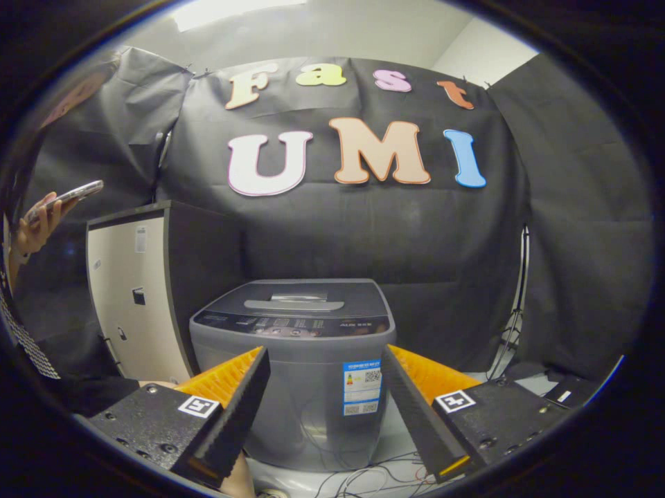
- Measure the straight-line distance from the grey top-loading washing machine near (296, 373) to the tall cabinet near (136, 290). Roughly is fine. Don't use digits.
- thirty-nine centimetres
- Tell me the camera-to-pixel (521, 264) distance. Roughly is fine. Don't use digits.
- seventy-eight centimetres
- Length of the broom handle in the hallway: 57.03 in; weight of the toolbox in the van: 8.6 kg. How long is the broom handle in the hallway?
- The broom handle is 57.03 in long.
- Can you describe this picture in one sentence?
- A two-jawed gripper faces a grey washing machine beside a cabinet, with colourful letters on a black backdrop and a hand holding a phone at the left.
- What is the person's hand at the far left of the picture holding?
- It is holding what looks like a phone.
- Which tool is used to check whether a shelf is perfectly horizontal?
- A spirit level
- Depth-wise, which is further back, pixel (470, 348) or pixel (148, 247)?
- pixel (470, 348)
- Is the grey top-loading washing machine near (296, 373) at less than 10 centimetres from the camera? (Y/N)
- N
